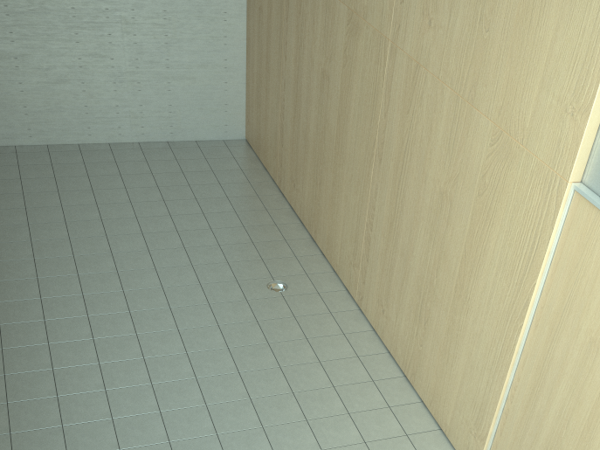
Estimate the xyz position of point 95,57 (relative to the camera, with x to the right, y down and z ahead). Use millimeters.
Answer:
(-2080, -1594, 8831)

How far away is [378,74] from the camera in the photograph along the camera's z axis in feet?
19.4

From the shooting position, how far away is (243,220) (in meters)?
7.82

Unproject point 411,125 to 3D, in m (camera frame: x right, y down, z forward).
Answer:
(0.76, -0.63, 5.44)

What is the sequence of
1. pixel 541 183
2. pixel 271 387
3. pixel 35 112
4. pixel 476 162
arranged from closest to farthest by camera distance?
pixel 541 183, pixel 476 162, pixel 271 387, pixel 35 112

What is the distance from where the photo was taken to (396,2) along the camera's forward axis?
5.59 meters

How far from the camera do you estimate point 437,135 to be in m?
5.09

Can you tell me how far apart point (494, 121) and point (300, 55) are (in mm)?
3366

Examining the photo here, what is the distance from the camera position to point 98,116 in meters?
9.07

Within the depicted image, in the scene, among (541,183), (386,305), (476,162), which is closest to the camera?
(541,183)

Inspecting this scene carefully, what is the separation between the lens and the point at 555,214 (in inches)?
154

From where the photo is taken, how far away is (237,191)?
8391mm

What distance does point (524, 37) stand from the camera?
13.7 ft

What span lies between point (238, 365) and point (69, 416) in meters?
1.30

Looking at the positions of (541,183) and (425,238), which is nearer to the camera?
(541,183)

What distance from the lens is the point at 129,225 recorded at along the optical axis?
24.7 ft

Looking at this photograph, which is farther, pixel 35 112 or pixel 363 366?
pixel 35 112

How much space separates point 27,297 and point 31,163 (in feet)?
8.51

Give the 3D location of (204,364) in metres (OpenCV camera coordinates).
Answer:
(-0.73, 1.02, 5.65)

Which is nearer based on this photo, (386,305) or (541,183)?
(541,183)

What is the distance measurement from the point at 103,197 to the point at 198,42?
2.11 metres

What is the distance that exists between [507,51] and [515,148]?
483 mm

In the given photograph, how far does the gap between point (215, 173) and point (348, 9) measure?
2.86 m
